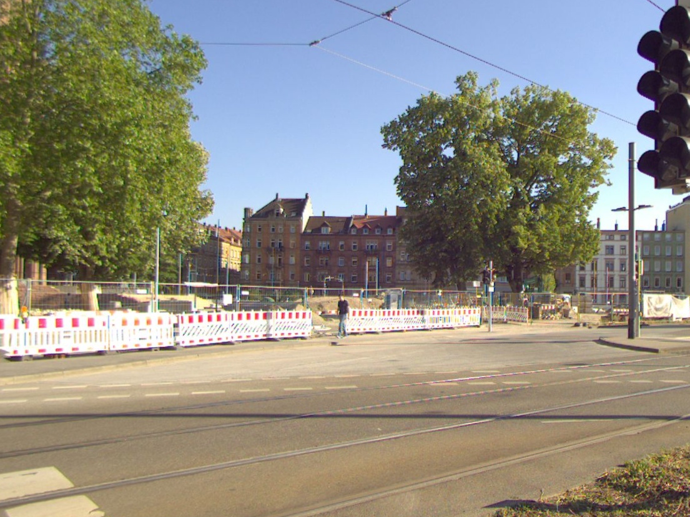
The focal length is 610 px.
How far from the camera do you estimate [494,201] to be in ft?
170

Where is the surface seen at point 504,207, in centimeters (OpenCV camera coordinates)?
(1485, -458, 5583)

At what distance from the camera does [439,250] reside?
170 feet

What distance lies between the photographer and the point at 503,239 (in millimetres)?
60418

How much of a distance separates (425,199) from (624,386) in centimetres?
5024

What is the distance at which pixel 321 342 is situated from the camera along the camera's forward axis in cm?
2135

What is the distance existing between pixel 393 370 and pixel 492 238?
4273 cm

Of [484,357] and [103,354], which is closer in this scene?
[484,357]

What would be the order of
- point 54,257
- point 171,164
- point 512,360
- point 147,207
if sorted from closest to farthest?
point 512,360
point 171,164
point 147,207
point 54,257

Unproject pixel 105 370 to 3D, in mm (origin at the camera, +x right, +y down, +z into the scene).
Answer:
(-4718, 2164, 12895)

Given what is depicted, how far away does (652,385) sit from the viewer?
9692 mm

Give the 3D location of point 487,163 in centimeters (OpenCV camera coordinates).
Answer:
(1138, -722, 4799)

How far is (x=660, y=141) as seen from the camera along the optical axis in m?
3.89

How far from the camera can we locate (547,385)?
384 inches

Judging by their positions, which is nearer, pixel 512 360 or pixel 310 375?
pixel 310 375

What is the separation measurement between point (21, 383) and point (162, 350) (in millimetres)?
6061

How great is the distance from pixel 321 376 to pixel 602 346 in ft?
34.3

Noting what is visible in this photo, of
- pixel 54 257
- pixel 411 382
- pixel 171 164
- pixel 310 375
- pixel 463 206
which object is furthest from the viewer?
pixel 54 257

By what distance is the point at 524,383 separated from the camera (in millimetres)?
10012

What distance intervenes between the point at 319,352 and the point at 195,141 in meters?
29.0

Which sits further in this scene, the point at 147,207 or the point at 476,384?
the point at 147,207

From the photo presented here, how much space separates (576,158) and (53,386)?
55.9 m

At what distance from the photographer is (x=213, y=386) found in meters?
10.2
